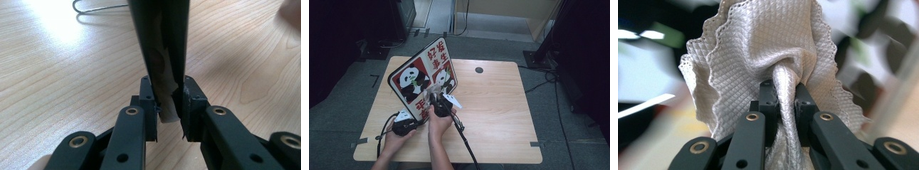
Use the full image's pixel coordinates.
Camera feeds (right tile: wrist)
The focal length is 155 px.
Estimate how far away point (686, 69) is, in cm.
9.6
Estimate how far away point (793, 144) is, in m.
0.076
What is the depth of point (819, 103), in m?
0.124
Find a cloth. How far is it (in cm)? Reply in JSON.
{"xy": [759, 46], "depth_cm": 9.2}
